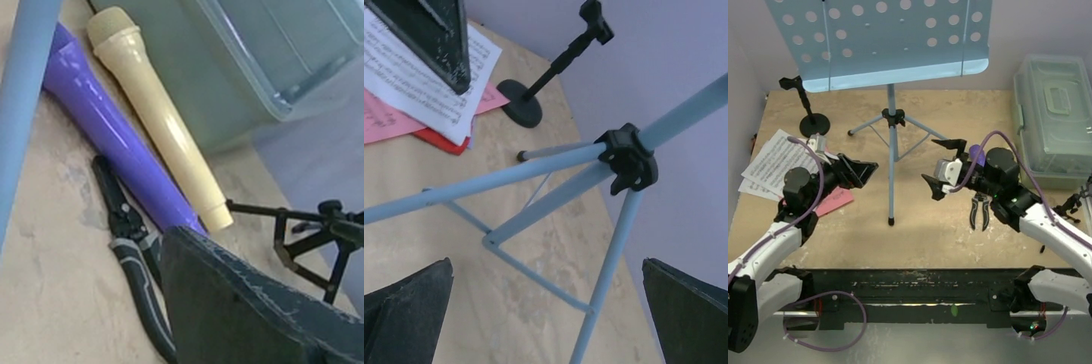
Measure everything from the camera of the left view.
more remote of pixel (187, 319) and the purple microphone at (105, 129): The purple microphone at (105, 129)
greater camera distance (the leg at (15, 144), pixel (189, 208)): Pixel (189, 208)
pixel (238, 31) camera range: 0.60 meters
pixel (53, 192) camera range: 0.49 meters
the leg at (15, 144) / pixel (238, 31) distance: 0.43 meters
